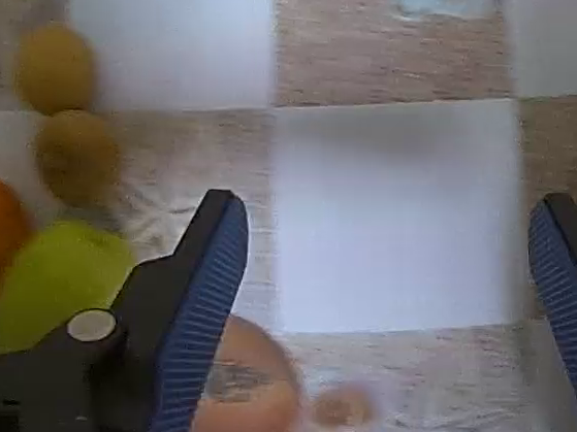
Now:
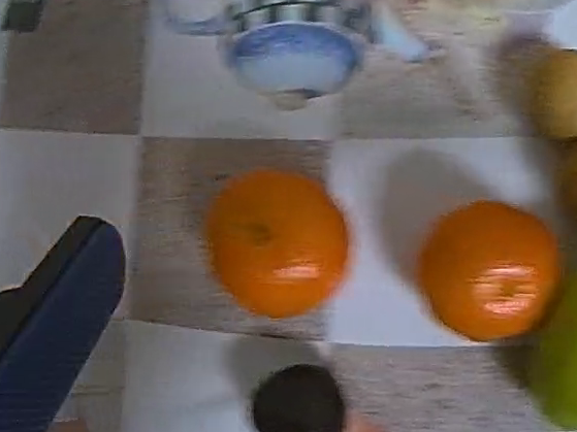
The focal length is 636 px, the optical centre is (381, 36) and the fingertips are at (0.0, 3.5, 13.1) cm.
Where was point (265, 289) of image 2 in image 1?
out of view
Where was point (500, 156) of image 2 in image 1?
[8, 128]
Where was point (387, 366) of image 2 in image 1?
out of view
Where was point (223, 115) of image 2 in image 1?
out of view
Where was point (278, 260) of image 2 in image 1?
out of view
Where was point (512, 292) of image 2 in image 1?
out of view
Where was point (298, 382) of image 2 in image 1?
out of view
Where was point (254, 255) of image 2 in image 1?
out of view
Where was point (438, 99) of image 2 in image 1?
out of view
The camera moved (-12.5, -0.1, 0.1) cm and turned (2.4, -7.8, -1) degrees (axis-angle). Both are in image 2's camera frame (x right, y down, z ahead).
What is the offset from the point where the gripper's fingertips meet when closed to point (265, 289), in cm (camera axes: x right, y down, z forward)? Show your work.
Same point in image 1: out of view, so can't triangulate
Depth by eye ≈ 15.1 cm
Right of the camera ≈ -3.0 cm
Down from the camera ≈ 6.4 cm
From the fingertips = (right, down, depth) - fingertips = (-3.0, 6.4, 15.1) - (0.0, 3.5, 13.1) = (-3.0, 2.9, 2.0) cm
Between the fingers? no
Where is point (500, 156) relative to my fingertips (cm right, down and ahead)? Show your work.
Same point in image 1: (8, 128)
Lens distortion: too large to triangulate
Depth by eye ≈ 18.4 cm
Right of the camera = (x - centre x) · depth / focal length = (500 - 381) · 18.4 / 636 = 3.4 cm
Down from the camera = (y - centre y) · depth / focal length = (156 - 36) · 18.4 / 636 = 3.5 cm
From the fingertips = (right, down, depth) - fingertips = (3.4, 3.5, 18.4) - (0.0, 3.5, 13.1) = (3.4, 0.0, 5.3) cm
Between the fingers? no
